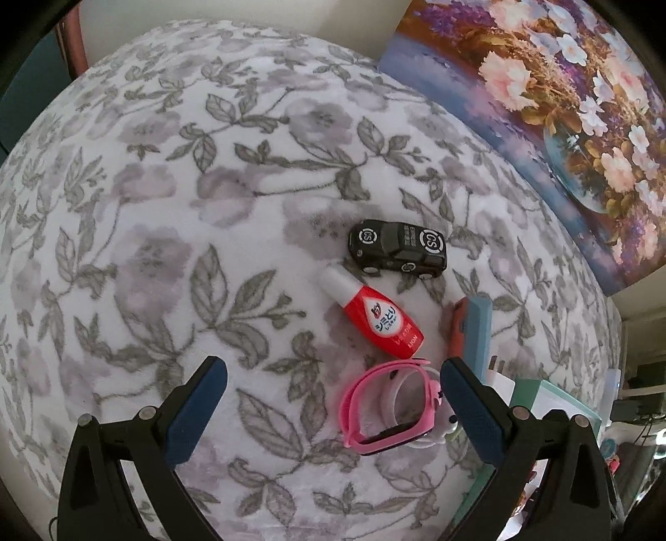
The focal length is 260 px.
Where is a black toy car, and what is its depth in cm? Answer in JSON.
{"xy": [399, 249], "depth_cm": 15.7}
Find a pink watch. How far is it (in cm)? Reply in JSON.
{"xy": [389, 406], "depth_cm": 14.4}
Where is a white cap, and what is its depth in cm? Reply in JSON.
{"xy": [339, 284], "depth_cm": 15.3}
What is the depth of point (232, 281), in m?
0.151
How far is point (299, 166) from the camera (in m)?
0.181
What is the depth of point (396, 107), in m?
0.229
